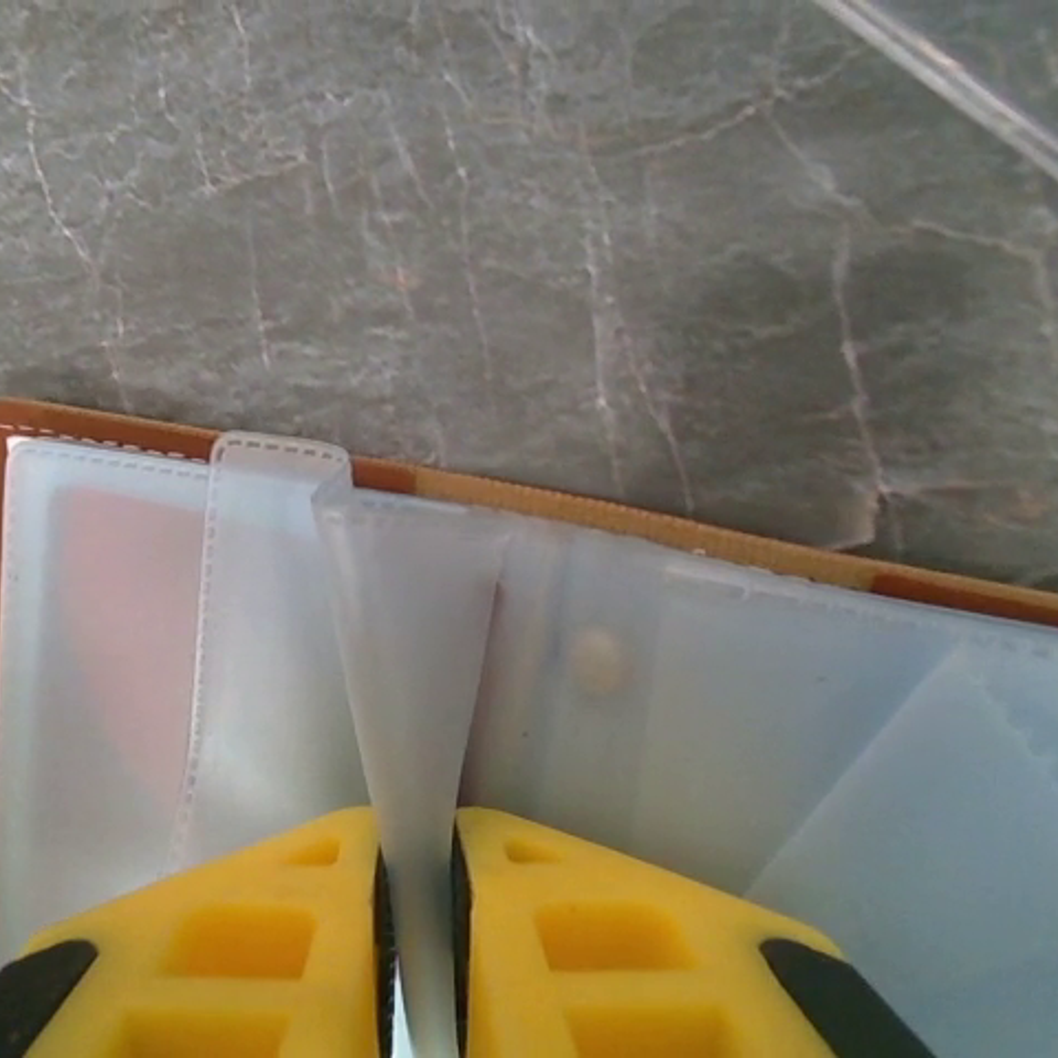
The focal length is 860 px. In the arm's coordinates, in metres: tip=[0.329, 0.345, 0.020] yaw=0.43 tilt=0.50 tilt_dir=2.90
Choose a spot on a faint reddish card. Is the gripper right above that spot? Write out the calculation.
Faint reddish card: at (120, 638)
Spot straight below the gripper: (428, 845)
Gap right in the image ≈ -0.040 m
Gap up in the image ≈ 0.020 m
Image right, in the arm's axes = (cos(yaw), sin(yaw)) = (cos(0.43), sin(0.43)) = (0.909, 0.417)
Image up, in the arm's axes = (-sin(yaw), cos(yaw)) = (-0.417, 0.909)
Move = gap right * image right + gap up * image up = -0.040 * (0.909, 0.417) + 0.020 * (-0.417, 0.909) = (-0.045, 0.002) m
New position = tip + move = (0.329, 0.345) + (-0.045, 0.002) = (0.284, 0.347) m
Distance to move = sqrt((-0.045)^2 + 0.002^2) = 0.045 m
Lined up (within 0.02 m)? 0.045 >= 0.02, so no
